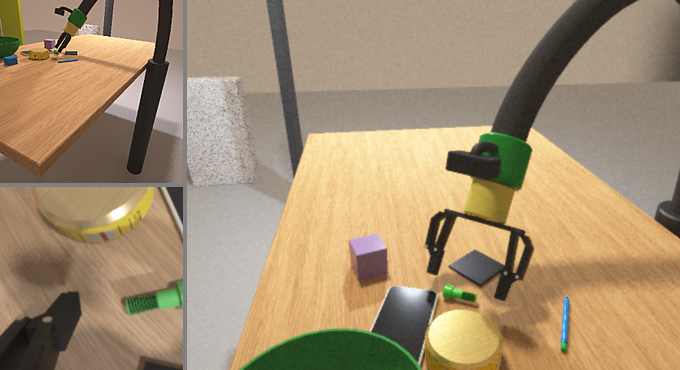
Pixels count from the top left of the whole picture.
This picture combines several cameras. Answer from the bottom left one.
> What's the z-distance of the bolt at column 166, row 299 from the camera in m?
Roughly 0.155 m.
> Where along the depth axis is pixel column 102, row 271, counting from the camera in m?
Roughly 0.185 m.
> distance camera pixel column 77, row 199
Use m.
Roughly 0.161 m.
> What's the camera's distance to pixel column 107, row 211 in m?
Roughly 0.154 m.
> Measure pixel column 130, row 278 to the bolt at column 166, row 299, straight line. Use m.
Roughly 0.032 m.
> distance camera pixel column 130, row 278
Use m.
Roughly 0.179 m.
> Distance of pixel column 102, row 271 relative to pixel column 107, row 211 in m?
Roughly 0.046 m.
